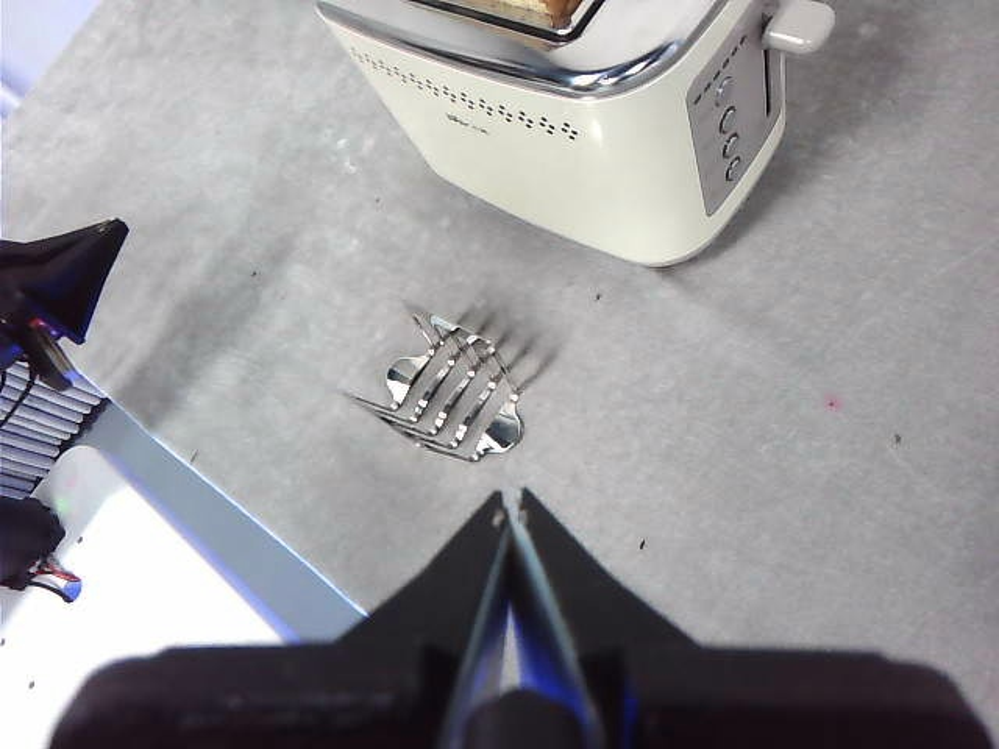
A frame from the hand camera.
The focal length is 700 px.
The axial distance from the jaws to the toaster at (618, 124) is 240 mm.
Aligning the fingers with the toaster at (618, 124), as seen in the wrist camera, takes a vertical move of 61 mm up.
Straight-line range from the fingertips to the button at (726, 86): 296 mm.
Relative to the gripper, the toaster at (618, 124) is on the right.
